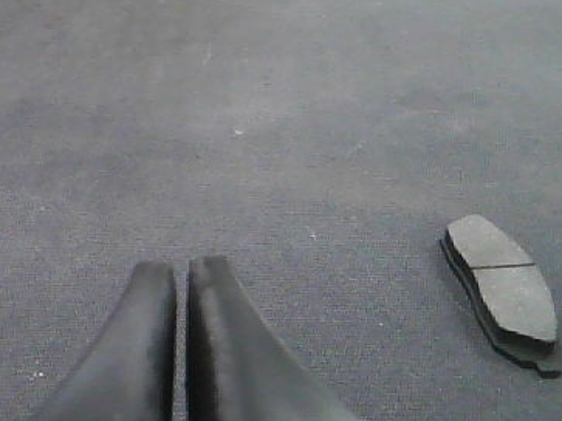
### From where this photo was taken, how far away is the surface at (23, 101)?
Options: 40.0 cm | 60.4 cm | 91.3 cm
60.4 cm

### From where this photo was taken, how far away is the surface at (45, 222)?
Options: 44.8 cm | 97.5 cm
44.8 cm

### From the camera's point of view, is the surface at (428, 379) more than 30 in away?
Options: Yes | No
No

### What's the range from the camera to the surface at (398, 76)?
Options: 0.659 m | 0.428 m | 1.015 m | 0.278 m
0.659 m

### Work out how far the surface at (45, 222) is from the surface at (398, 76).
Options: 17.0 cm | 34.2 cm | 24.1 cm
34.2 cm

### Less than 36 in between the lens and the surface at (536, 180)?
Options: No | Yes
Yes

